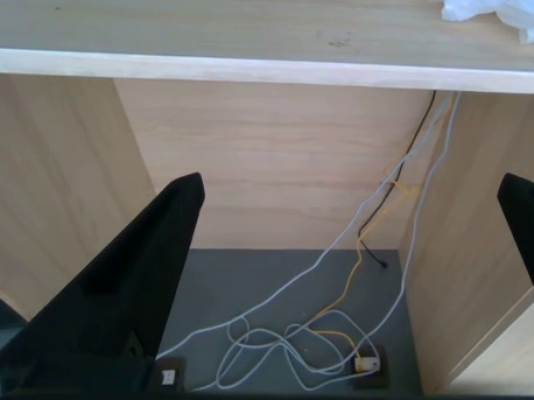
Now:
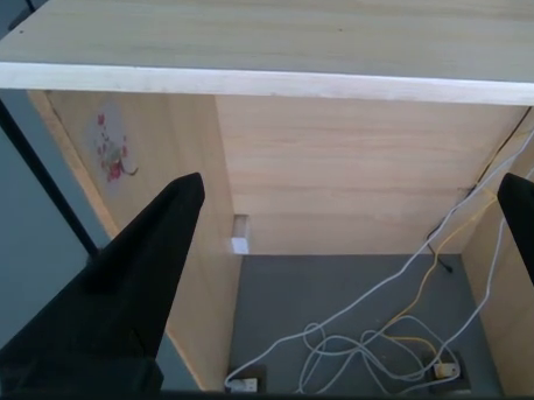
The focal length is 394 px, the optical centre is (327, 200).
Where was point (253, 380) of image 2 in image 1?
[171, 372]
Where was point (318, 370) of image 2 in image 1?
[237, 362]
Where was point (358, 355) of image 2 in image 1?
[279, 348]
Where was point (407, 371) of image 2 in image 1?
[326, 364]
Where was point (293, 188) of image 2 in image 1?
[212, 181]
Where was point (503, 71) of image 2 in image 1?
[146, 43]
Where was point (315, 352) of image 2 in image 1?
[236, 345]
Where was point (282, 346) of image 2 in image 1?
[205, 338]
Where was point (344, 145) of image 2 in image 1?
[254, 137]
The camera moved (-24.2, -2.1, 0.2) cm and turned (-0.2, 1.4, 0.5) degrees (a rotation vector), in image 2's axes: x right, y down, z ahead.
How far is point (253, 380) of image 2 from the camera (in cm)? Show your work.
In image 1: (171, 372)
Lens distortion: small
With the camera's turn undone = (171, 372) rotated by (0.2, -1.4, -0.5) degrees = (162, 373)
Shift in x = 162 - 253 = -91 px
Pixels from centre = 162 - 327 = -165 px
Depth = (focal length * move right - pixels from centre * move ahead) / shift = (394 * (-24.2) - (-165) * 0.2) / (-91) = (-9534.8 - (-33)) / (-91) = -9501.8 / (-91) = 104.4 cm
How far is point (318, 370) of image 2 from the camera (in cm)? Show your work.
In image 1: (237, 362)
Lens distortion: small
With the camera's turn undone = (237, 362) rotated by (0.2, -1.4, -0.5) degrees = (228, 362)
Shift in x = 228 - 318 = -90 px
Pixels from centre = 228 - 327 = -99 px
Depth = (focal length * move right - pixels from centre * move ahead) / shift = (394 * (-24.2) - (-99) * 0.2) / (-90) = (-9534.8 - (-19.8)) / (-90) = -9515 / (-90) = 105.7 cm
